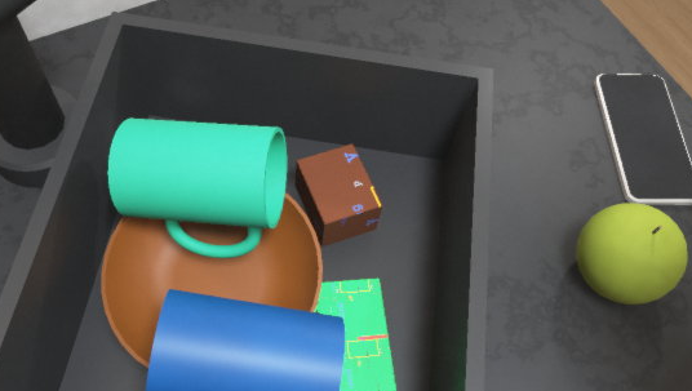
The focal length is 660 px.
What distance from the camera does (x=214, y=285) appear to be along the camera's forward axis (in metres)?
0.516

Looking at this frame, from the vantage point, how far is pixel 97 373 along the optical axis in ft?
1.622

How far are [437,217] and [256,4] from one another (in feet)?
0.984

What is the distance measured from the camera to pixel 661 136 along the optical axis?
649 mm

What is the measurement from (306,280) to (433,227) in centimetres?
13.9

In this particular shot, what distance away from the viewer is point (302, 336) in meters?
0.397

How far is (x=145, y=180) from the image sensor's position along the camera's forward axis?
1.447ft

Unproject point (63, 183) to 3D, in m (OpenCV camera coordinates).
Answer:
(-0.191, -0.008, 0.444)

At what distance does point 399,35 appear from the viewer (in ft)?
2.280

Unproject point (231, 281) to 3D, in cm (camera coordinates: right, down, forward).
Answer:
(-9.0, 6.8, 51.7)

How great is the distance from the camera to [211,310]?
397mm

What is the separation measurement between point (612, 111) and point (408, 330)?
309 mm

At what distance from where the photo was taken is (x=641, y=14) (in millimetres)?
1842
